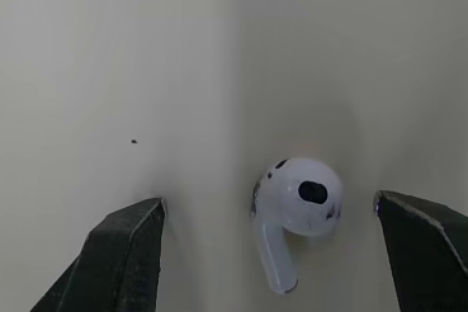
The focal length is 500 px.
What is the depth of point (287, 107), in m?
0.099
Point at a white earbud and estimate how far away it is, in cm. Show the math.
Location: (293, 212)
Endpoints: (260, 257), (325, 163)
Size in pixels = √((325 − 260)² + (257 − 163)²) = 114 px
True size ≈ 2.3 cm
Distance from the camera = focal length × true size ÷ size in pixels = 500 × 2.3 ÷ 114 = 10.1 cm
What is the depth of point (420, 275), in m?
0.081
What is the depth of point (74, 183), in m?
0.102
